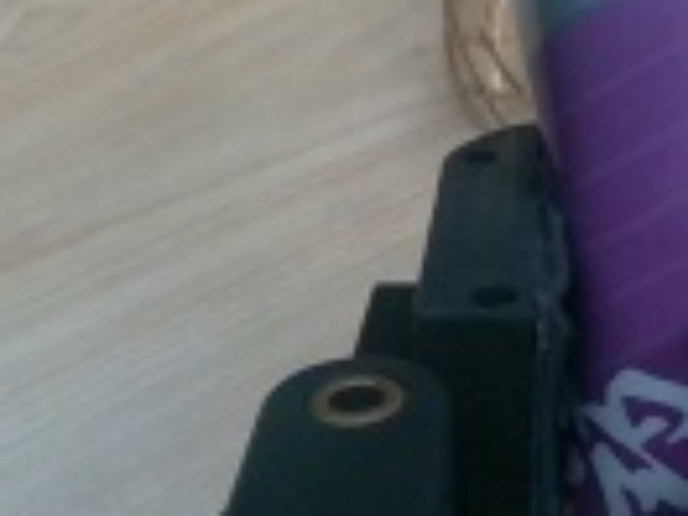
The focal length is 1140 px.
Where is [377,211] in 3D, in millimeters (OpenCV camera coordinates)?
(9, -11, 272)

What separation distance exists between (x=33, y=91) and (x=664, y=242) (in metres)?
0.234

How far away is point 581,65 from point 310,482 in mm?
37

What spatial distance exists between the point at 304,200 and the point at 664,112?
19.6cm

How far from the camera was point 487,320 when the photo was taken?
0.076m

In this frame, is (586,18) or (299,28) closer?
(586,18)

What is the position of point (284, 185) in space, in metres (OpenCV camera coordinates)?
(-0.013, -0.018, 0.276)

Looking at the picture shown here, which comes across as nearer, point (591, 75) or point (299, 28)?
point (591, 75)

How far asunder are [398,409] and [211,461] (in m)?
0.180

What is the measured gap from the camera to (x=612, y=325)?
87mm

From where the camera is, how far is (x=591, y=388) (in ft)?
0.292

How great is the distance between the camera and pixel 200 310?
0.864 ft

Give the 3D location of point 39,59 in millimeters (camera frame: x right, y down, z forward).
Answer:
(-74, -50, 297)

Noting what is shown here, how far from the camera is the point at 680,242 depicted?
8.4 cm

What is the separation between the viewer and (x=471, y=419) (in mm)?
79

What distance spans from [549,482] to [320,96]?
21.4 cm

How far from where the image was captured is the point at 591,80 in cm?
8.3

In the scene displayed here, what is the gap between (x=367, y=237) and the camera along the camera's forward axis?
26.9 cm

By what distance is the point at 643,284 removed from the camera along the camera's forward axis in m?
0.086
